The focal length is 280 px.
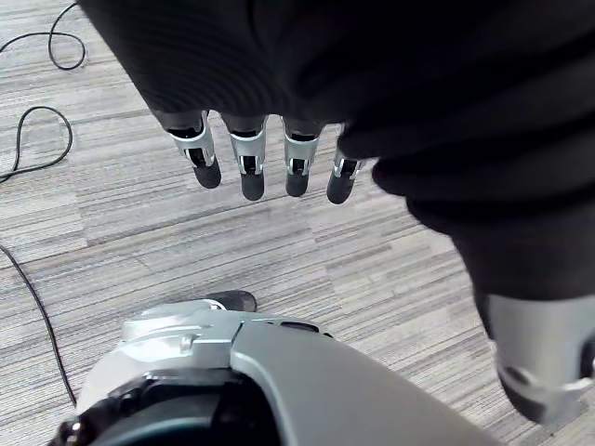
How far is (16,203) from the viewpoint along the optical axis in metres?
0.556

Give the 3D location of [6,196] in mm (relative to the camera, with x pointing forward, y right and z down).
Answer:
(556, -596, -70)

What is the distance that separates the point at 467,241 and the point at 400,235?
682 millimetres

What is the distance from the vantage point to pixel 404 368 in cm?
62.3

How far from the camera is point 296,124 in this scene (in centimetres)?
12.1

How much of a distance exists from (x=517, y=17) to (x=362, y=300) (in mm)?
644

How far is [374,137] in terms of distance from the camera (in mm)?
65

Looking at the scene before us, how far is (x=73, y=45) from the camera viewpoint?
676 millimetres

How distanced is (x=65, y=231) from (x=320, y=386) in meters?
0.663

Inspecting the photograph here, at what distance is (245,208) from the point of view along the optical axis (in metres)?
0.649

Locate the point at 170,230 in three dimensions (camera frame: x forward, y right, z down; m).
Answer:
(0.601, -0.288, -0.002)

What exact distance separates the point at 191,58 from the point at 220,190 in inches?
23.98

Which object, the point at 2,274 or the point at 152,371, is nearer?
the point at 152,371

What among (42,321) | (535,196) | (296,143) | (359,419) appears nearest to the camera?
(535,196)

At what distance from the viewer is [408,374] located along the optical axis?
62.0 cm

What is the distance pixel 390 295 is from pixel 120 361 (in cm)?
59.5

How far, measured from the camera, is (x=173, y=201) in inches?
24.36

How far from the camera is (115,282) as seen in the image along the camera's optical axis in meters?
0.558

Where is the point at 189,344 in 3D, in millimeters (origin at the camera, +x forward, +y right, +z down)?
(193, -80, 77)

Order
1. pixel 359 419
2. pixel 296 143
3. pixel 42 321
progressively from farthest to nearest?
pixel 42 321
pixel 296 143
pixel 359 419

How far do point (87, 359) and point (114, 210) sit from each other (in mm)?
288

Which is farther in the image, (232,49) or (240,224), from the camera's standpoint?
(240,224)

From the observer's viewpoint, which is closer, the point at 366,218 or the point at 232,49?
the point at 232,49
